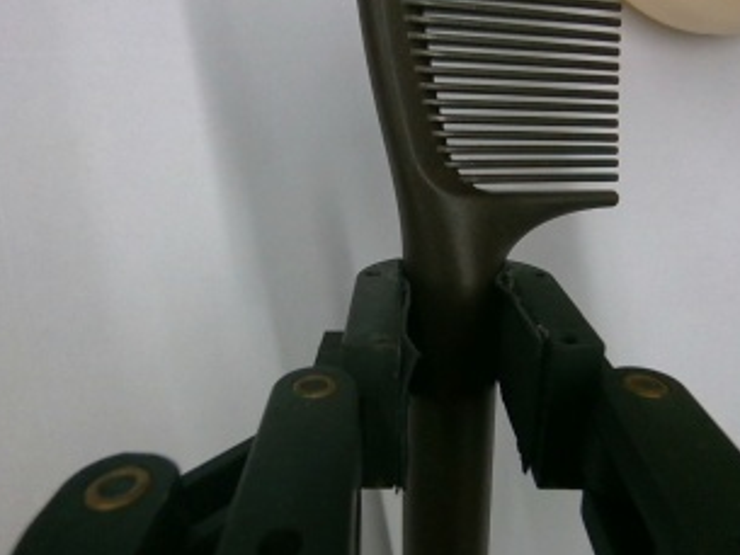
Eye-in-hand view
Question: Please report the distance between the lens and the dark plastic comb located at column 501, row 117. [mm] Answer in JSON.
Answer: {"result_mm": 87}

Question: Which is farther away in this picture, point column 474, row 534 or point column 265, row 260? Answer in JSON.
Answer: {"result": "point column 265, row 260"}

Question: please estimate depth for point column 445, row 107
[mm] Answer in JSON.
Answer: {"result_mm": 86}

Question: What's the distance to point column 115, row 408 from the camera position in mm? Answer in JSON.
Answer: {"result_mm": 140}

